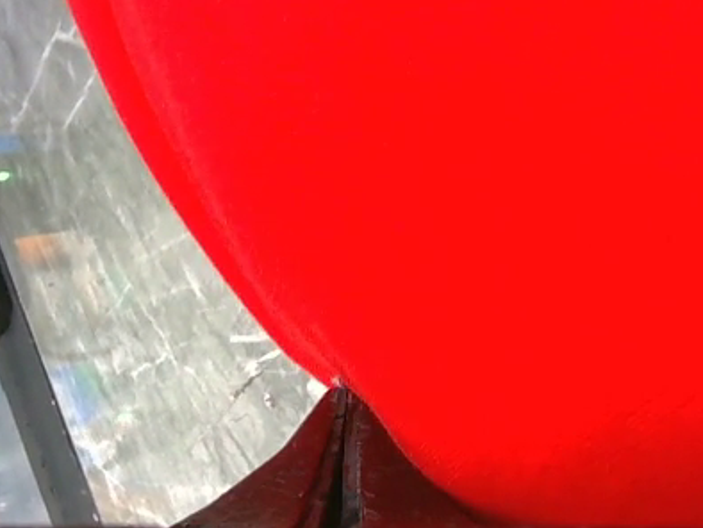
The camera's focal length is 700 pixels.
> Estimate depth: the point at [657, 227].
I'd say 8.2 centimetres.
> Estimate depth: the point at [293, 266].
I'd say 12.9 centimetres.
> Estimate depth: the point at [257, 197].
I'd say 13.0 centimetres.
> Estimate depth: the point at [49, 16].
I'd say 28.3 centimetres.
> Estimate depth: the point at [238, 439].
I'd say 22.1 centimetres.
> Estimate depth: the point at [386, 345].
I'd say 11.8 centimetres.
